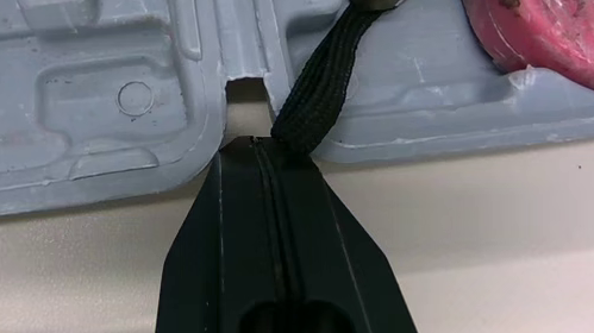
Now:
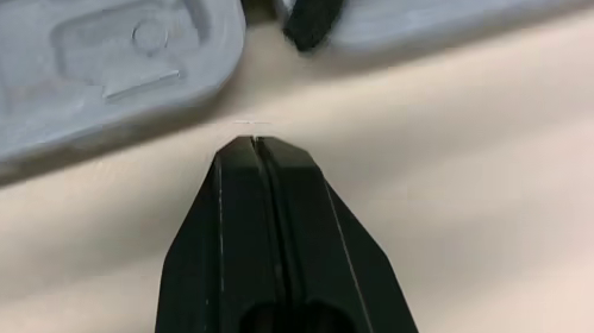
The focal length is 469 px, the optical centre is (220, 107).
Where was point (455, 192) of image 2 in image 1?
hidden
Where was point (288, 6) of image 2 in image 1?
[275, 108]
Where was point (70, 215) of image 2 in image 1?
[22, 275]
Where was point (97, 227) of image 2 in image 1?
[45, 292]
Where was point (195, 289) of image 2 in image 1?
on the gripper
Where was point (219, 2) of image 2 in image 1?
[204, 90]
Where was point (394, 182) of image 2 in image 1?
hidden
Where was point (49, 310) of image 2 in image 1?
out of view
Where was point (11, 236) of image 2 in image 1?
out of view
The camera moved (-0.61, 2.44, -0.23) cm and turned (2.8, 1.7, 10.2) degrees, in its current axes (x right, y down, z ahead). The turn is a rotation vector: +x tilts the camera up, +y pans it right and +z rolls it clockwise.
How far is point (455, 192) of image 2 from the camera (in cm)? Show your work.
Match in image 1: hidden, so can't triangulate
Estimated depth ≈ 9.7 cm
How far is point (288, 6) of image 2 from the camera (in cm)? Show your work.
Match in image 1: (275, 108)
Lens distortion: small
Corrected for the turn = (275, 108) rotated by (-2.8, -1.7, -10.2) degrees = (262, 122)
Disparity in y = 122 − 6 = 116 px
Pixels from centre = 122 − 107 = 15 px
Depth = (focal length × move down − pixels from centre × move ahead) / disparity = (469 × 2.44 − 15 × (-0.23)) / 116 = (1144.36 − (-3.45)) / 116 = 1147.81 / 116 = 9.9 cm
